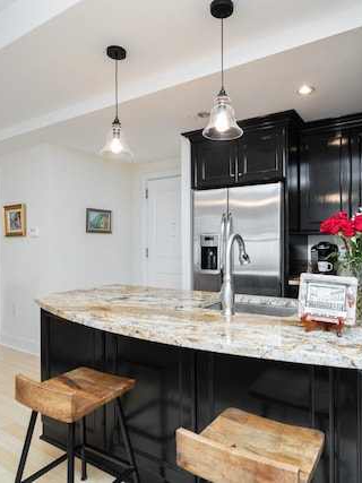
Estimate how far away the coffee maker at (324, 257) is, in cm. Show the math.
Opposite edges: (324, 241), (324, 274)
True span ≈ 31.8 cm
Span in pixels = 274 − 241 = 33 px
Focal length ≈ 340 px
Distance from the camera = focal length × true span / span in pixels = 340 × 31.8 / 33 = 327.6 cm
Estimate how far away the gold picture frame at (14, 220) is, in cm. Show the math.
Opposite edges: (15, 203), (15, 236)
True span ≈ 38.7 cm
Span in pixels = 236 − 203 = 33 px
Distance from the camera = focal length × true span / span in pixels = 340 × 38.7 / 33 = 398.7 cm
